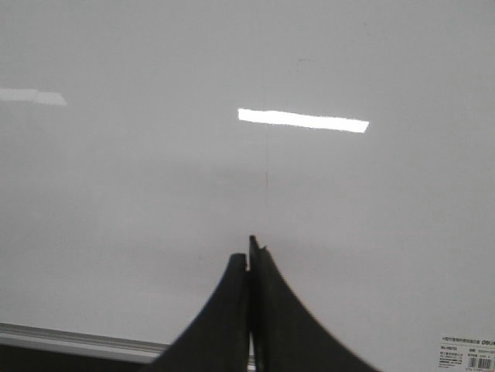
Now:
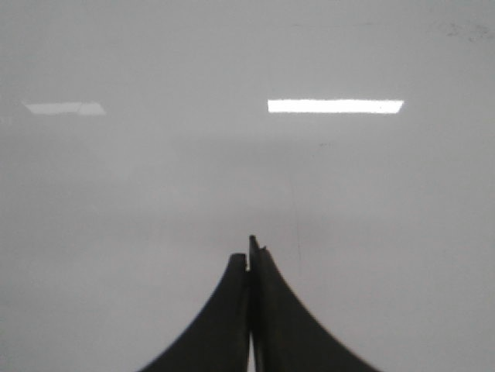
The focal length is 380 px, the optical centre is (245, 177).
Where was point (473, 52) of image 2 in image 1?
out of view
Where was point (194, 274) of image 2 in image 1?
[147, 199]
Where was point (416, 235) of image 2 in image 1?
[390, 165]
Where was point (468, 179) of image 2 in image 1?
[447, 107]
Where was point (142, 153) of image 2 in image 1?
[99, 54]
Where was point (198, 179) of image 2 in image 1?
[160, 89]
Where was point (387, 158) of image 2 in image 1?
[367, 79]
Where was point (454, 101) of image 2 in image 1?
[439, 22]
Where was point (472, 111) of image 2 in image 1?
[456, 34]
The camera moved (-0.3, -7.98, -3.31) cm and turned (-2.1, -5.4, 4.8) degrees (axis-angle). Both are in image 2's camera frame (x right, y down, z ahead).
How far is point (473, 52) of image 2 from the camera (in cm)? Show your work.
In image 1: out of view, so can't triangulate
Estimated depth ≈ 29.7 cm
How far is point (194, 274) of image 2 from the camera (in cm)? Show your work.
In image 1: (147, 199)
Lens distortion: small
Corrected for the turn = (147, 199) rotated by (2.1, 5.4, -4.8) degrees = (186, 191)
Parallax in y = 191 - 274 = -83 px
Pixels from centre = 191 - 177 = 14 px
Depth = (focal length × move down - pixels from centre × move ahead) / parallax = (380 × (-7.98) - 14 × (-3.31)) / (-83) = (-3032.4 - (-46.34)) / (-83) = -2986.06 / (-83) = 36.0 cm
